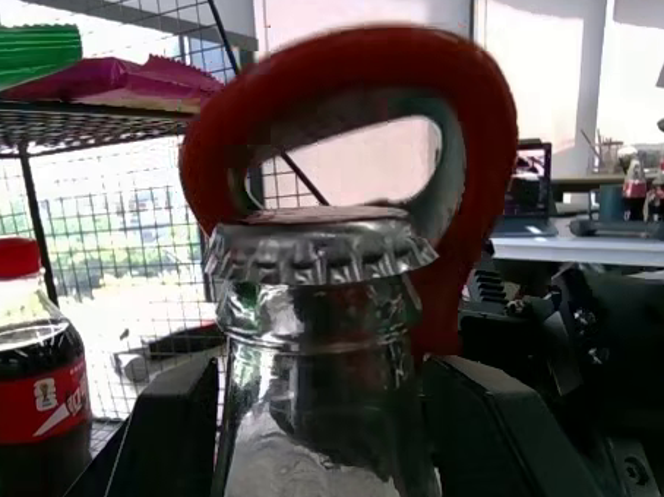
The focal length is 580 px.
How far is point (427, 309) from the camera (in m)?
0.093
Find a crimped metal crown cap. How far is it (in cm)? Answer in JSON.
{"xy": [363, 243], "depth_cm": 7.6}
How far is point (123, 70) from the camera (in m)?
0.193
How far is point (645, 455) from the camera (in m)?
0.133
